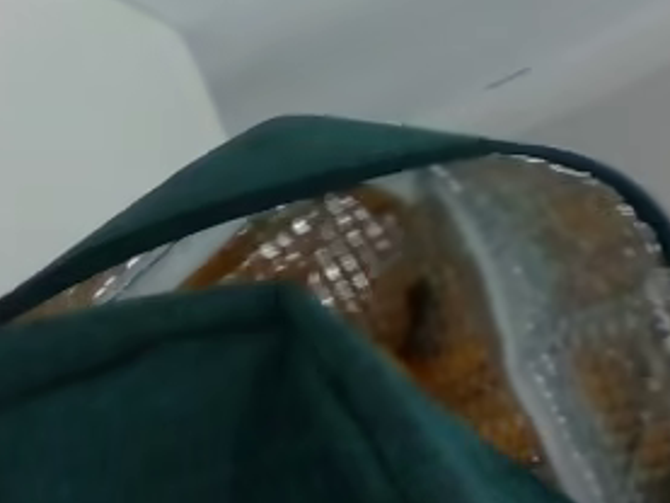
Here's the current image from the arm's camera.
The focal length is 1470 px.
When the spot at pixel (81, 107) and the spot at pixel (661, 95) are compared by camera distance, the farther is the spot at pixel (661, 95).
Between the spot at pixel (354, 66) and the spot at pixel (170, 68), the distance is 10.0 in.
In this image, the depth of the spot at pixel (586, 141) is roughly 55.3 in.
